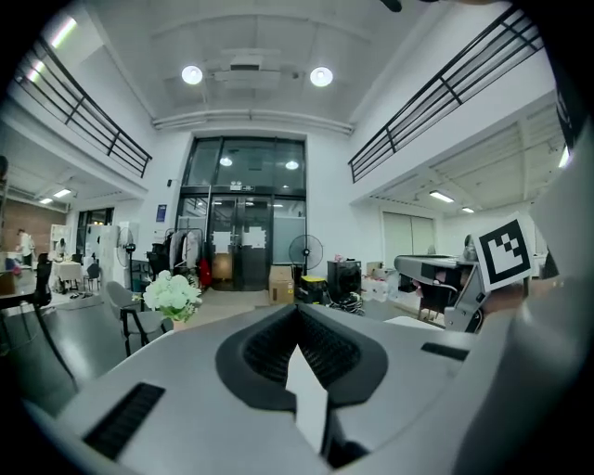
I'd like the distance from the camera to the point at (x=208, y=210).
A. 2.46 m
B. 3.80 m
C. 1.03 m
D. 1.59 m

B

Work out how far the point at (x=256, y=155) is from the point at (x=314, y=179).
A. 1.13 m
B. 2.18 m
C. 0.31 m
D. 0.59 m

B

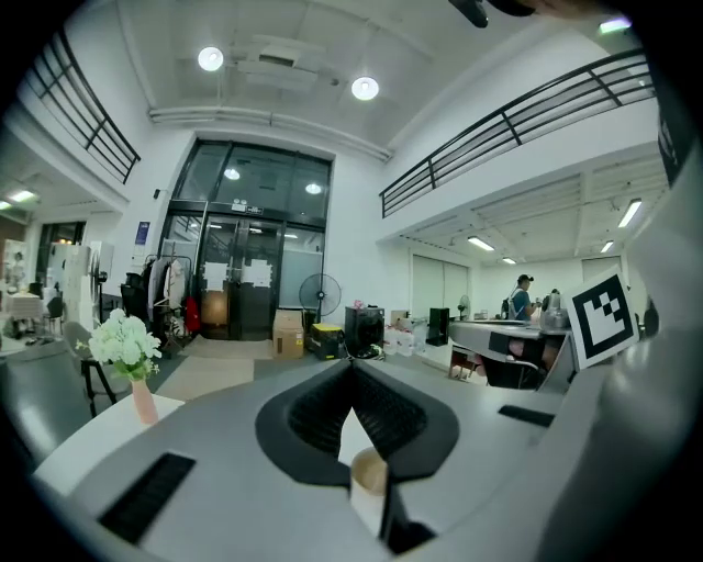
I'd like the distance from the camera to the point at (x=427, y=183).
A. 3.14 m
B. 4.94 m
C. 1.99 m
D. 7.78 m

A

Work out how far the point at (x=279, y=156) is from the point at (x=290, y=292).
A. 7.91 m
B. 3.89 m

B

